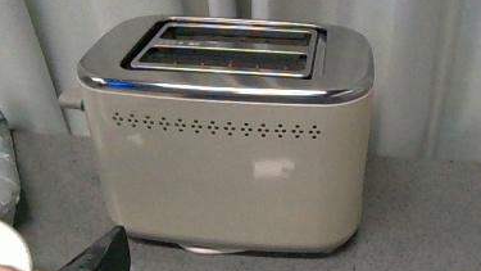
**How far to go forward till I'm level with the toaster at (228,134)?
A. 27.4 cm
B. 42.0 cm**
A

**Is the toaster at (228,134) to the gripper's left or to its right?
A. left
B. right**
A

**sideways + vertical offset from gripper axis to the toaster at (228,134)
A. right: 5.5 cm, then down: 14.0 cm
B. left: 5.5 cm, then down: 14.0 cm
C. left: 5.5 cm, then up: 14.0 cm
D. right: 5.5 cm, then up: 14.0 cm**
B

